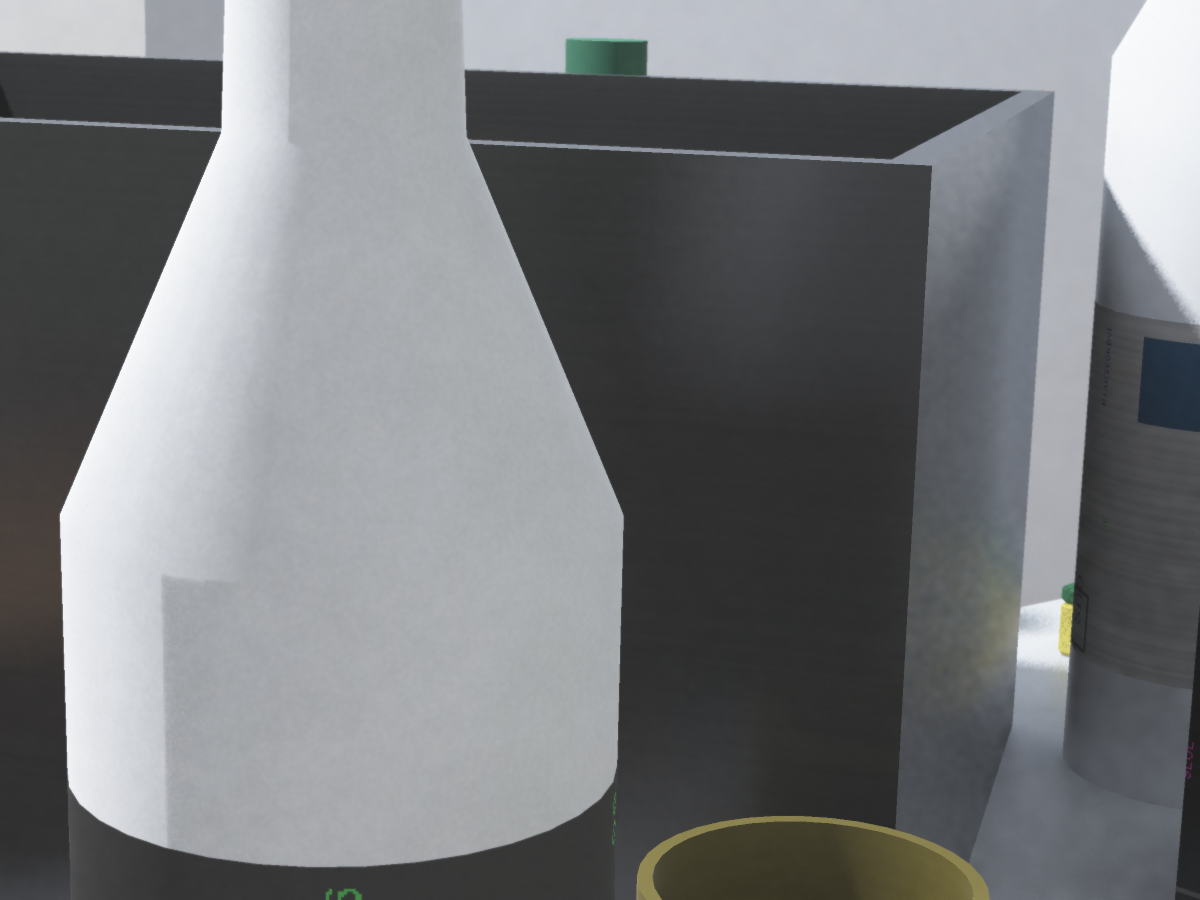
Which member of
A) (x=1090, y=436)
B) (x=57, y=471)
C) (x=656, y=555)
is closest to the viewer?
(x=656, y=555)

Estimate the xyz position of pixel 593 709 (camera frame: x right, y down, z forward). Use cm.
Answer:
(-0.1, 3.4, 29.3)

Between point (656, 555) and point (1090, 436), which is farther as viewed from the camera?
point (1090, 436)

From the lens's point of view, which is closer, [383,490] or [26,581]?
[383,490]

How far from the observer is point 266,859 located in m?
0.275

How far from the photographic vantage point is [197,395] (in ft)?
0.902

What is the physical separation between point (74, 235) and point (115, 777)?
249 millimetres

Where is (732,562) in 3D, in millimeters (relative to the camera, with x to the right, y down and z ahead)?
(29, 24, 480)

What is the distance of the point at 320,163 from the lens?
276mm

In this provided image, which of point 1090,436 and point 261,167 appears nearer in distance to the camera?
point 261,167

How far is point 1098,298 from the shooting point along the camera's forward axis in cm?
71.1

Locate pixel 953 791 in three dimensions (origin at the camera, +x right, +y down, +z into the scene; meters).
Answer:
(0.095, 0.092, 0.598)

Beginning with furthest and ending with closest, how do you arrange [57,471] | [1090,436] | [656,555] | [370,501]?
[1090,436]
[57,471]
[656,555]
[370,501]

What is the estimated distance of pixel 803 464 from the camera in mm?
471

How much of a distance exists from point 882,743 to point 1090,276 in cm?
283.5

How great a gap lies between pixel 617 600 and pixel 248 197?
7.3 cm

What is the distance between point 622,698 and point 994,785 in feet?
0.870

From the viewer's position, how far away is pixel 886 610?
0.472m

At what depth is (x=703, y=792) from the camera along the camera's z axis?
492mm

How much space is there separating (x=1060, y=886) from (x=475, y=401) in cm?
41.7

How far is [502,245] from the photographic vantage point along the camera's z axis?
29.0 cm

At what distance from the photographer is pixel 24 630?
532 mm

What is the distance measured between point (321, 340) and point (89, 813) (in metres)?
0.071
